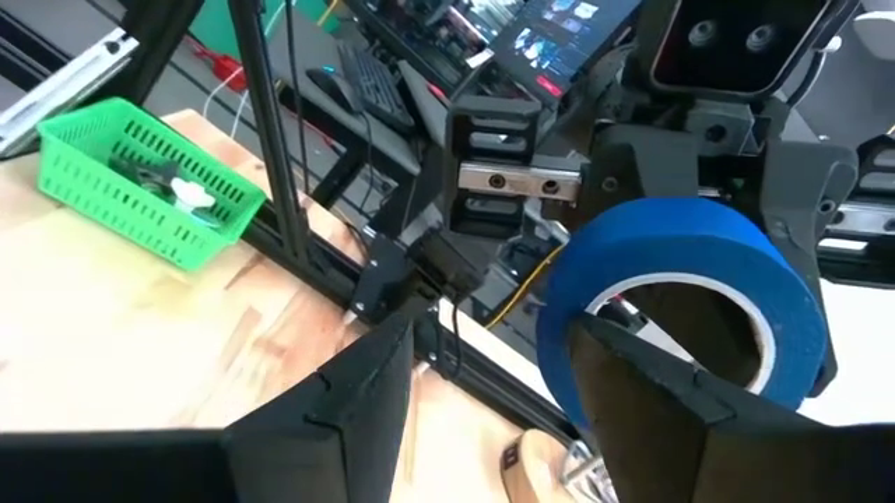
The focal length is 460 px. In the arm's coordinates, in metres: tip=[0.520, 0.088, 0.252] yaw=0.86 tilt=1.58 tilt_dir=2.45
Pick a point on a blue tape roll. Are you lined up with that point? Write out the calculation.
Blue tape roll: at (678, 236)
Where the gripper would land if it went straight down: (501, 329)
Error right in the image ~ 0.012 m
Error up in the image ~ -0.004 m
Image right, in the arm's axes = (cos(yaw), sin(yaw)) = (cos(0.86), sin(0.86)) = (0.652, 0.758)
Image up, in the arm's axes = (-sin(yaw), cos(yaw)) = (-0.758, 0.652)
Move = error right * image right + error up * image up = 0.012 * (0.652, 0.758) + (-0.004) * (-0.758, 0.652) = (0.011, 0.006) m
Target = tip + move = (0.520, 0.088) + (0.011, 0.006) = (0.531, 0.094) m
Length of the move = sqrt(0.011**2 + 0.006**2) = 0.013 m
Lined up (within 0.02 m)? 0.013 < 0.02, so yes
